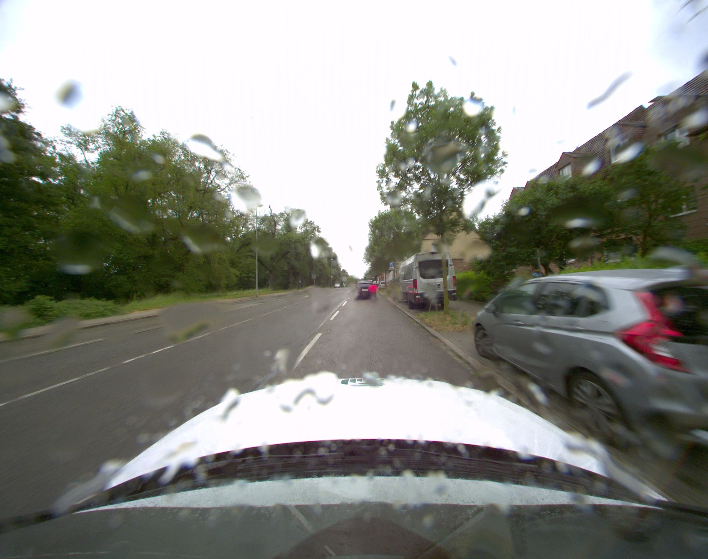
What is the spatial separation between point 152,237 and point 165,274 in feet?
15.7

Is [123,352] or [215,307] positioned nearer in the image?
[123,352]

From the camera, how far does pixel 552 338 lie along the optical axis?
9.70ft

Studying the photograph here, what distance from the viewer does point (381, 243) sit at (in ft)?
81.5

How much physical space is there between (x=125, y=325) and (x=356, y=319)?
9.57 metres

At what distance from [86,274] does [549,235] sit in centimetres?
4949

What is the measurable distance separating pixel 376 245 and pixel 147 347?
23187 mm

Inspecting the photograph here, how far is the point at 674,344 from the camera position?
6.60ft

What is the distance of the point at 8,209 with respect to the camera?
52.5 feet

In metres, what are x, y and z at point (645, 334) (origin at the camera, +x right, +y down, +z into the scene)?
(2.24, 0.44, 2.08)

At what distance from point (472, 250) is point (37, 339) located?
3815 centimetres

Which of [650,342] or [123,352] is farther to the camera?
[123,352]

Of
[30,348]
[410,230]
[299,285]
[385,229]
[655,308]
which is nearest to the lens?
[655,308]

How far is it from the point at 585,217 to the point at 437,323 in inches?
269

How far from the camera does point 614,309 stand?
2.36 metres

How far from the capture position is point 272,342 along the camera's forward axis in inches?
254

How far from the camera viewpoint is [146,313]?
48.7 ft

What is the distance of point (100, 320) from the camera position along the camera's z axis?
12228mm

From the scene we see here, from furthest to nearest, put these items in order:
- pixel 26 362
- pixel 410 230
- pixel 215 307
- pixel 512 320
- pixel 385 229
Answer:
1. pixel 385 229
2. pixel 410 230
3. pixel 215 307
4. pixel 26 362
5. pixel 512 320

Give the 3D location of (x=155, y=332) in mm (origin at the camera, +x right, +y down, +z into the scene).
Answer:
(-6625, 1768, 8626)

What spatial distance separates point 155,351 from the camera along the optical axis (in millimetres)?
5747

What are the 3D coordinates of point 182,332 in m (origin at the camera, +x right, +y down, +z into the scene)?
(-5.49, 1.68, 8.22)

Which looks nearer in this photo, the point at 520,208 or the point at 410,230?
the point at 520,208
